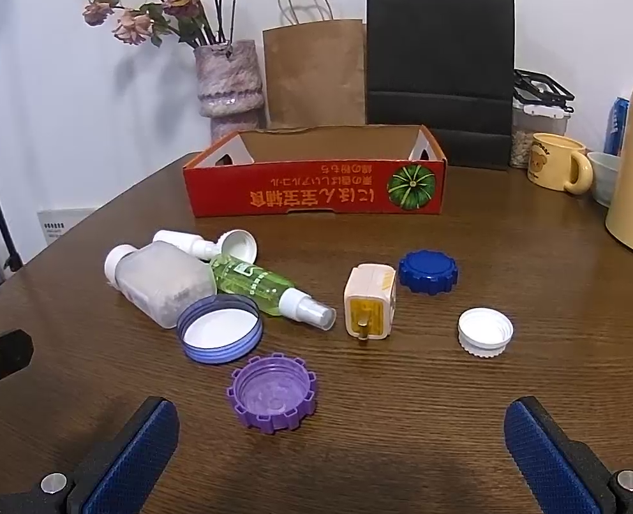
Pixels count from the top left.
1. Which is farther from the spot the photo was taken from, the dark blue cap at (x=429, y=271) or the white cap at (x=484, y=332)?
the dark blue cap
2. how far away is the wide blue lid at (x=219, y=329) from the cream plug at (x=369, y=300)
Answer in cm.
roughly 12.0 cm
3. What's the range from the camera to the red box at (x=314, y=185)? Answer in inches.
roughly 18.1 in
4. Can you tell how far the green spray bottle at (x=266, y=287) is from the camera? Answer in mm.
roughly 299 mm
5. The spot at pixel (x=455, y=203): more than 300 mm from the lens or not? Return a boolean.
true
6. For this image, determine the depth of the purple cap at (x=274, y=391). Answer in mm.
roughly 228 mm
